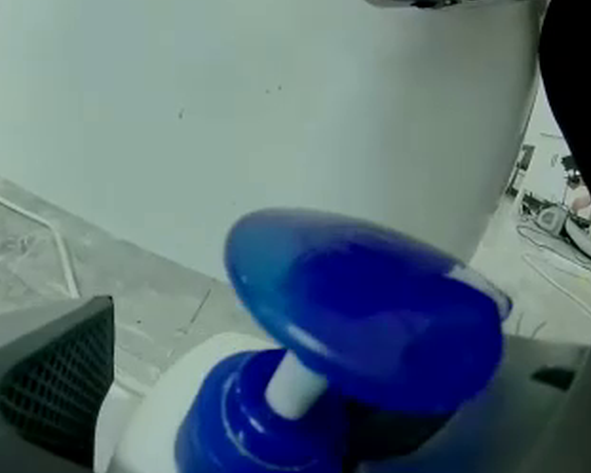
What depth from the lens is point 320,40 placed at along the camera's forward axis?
222 mm

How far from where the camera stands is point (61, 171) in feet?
0.934

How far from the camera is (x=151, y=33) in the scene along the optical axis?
8.41 inches

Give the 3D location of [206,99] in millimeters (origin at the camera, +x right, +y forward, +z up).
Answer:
(-83, 245, 131)

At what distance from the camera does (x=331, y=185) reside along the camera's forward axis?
28.0 centimetres

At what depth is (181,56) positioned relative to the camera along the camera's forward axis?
0.740 feet

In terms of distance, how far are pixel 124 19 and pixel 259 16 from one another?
0.492 ft

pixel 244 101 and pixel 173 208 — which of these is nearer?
pixel 244 101

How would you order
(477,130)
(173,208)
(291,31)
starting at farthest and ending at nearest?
(173,208)
(477,130)
(291,31)

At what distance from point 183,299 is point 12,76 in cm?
38.2

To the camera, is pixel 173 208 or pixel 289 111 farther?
pixel 173 208

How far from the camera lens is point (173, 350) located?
0.224 m

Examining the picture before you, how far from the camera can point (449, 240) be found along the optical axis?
30.4cm

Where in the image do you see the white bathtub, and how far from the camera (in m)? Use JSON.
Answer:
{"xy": [206, 29], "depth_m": 0.215}

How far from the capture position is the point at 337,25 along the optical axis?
21.6 centimetres

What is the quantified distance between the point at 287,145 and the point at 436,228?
0.172m

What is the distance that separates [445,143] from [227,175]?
21.4 cm

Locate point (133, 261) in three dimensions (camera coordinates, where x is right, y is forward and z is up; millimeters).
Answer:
(-175, 293, -35)
